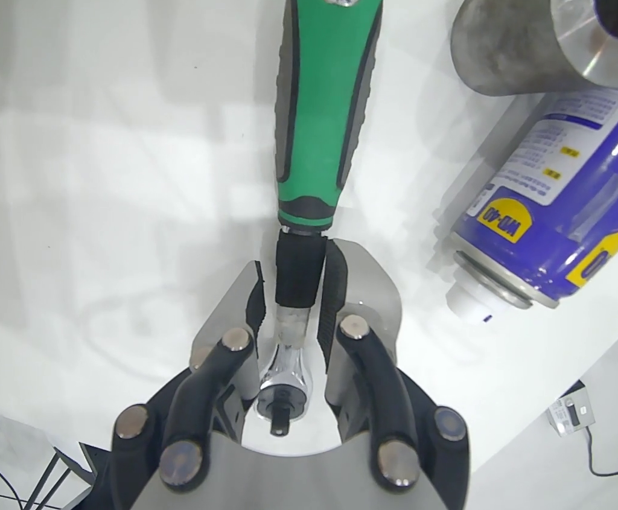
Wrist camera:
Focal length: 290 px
Q: Check whether the distance from the camera to the ratchet wrench near (325, 113) is below 6 cm.
A: No
Q: How far off is pixel (198, 71) from whoever took this picture? Tell me briefly.
A: Approximately 10.2 cm.
Q: Kindly provide the distance between the metal cylinder near (535, 34) and pixel (478, 440). Tell me briefly.
A: Around 22.9 cm, point to point.
Q: i need the depth for the metal cylinder near (535, 34)
Tell me briefly.
A: About 5.8 cm from the camera.
Q: Not the pixel distance, the real one: how far is the ratchet wrench near (325, 113) from pixel (385, 102)? Tell me briefly.
A: The distance is about 3.6 cm.
Q: Camera distance of pixel (385, 102)? Tell me briefly.
A: 10.6 cm, roughly.
Q: How far away does pixel (419, 151) sit from the point where this was shot? Tell me briefly.
A: It's 11.3 cm away.
